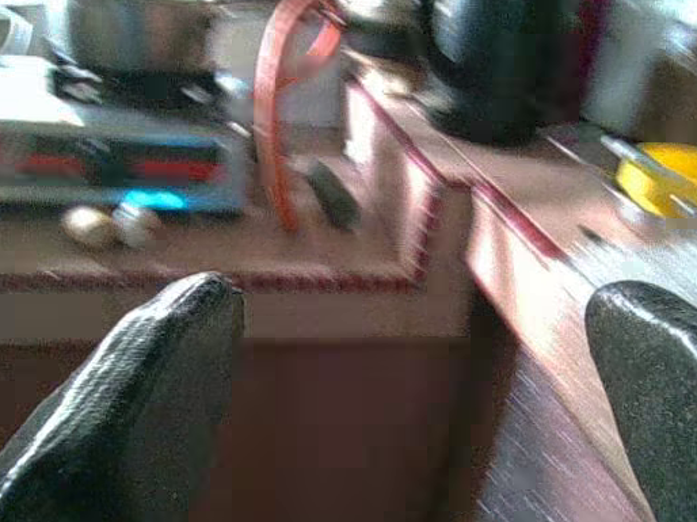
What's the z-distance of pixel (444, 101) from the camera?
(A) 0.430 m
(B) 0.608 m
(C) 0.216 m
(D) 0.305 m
B

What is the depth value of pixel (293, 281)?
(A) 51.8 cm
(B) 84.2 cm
A

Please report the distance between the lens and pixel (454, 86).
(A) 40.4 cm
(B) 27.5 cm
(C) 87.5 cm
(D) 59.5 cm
D

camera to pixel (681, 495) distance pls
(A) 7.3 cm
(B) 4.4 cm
A

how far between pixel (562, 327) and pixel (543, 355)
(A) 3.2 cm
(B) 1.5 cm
A

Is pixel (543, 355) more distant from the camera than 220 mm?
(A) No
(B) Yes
B

